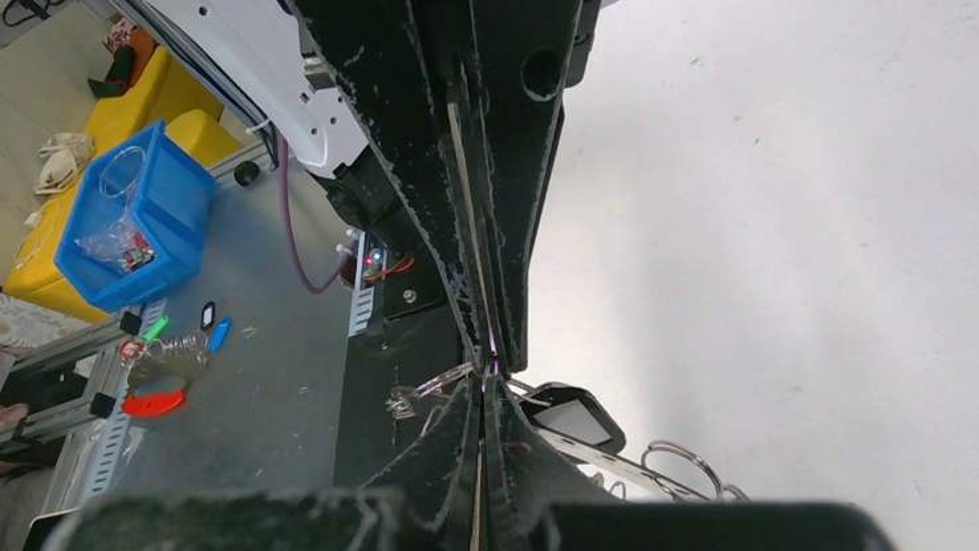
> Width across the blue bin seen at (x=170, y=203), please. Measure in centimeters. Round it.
Close to 24 centimeters.
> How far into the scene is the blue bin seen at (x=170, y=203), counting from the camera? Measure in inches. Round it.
The camera is 31 inches from the blue bin seen at (x=170, y=203).
